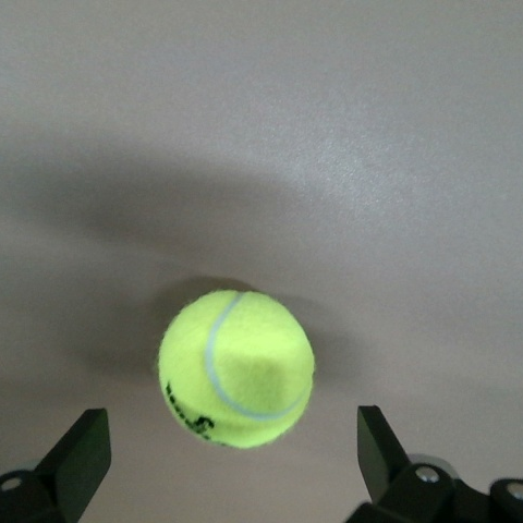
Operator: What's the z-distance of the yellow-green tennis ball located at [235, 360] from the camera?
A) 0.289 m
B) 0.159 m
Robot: B
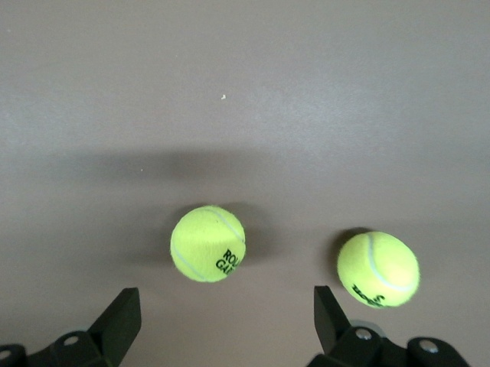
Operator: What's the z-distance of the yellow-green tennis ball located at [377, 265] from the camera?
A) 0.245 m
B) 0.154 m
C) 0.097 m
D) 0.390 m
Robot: A
